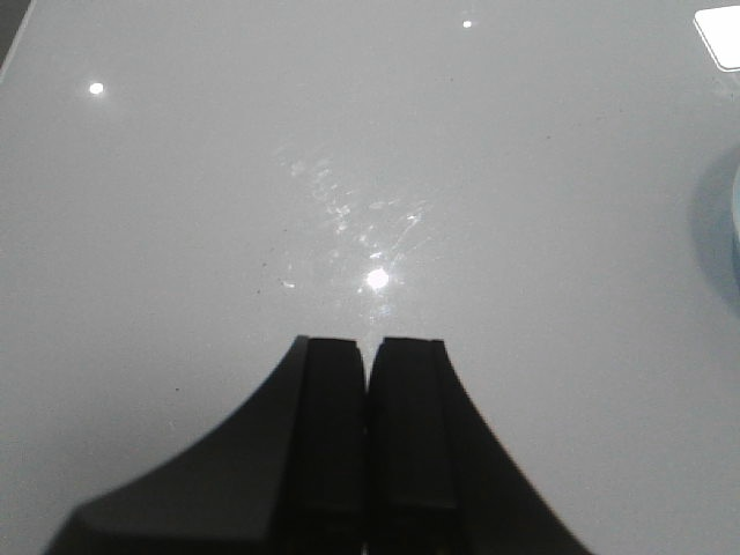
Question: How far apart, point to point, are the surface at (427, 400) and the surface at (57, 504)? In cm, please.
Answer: 30.2 centimeters or so.

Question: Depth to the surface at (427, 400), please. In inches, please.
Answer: Roughly 3.7 inches.

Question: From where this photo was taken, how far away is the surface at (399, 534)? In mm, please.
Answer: Maybe 72 millimeters.

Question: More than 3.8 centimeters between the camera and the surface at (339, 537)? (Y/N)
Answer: Y

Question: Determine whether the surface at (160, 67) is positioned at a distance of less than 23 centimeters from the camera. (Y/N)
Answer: N

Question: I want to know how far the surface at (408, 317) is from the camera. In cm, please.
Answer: Maybe 34.4 centimeters.

